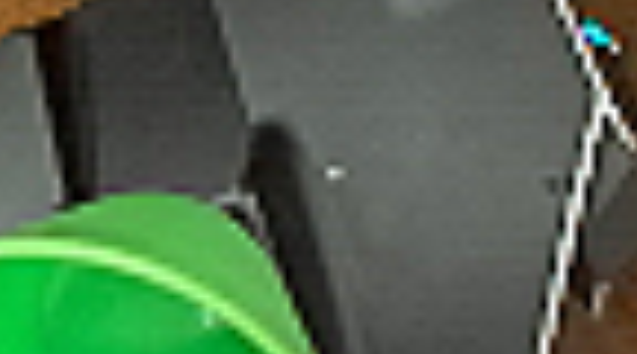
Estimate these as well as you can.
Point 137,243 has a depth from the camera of one hundred forty millimetres.
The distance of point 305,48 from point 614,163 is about two hundred fourteen millimetres.
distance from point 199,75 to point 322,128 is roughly one hundred thirty-four millimetres
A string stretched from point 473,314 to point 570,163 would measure one hundred eight millimetres.
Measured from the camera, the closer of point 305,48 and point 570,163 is point 570,163.
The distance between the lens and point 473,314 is five hundred twenty millimetres.
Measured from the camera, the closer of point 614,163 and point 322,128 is point 614,163.
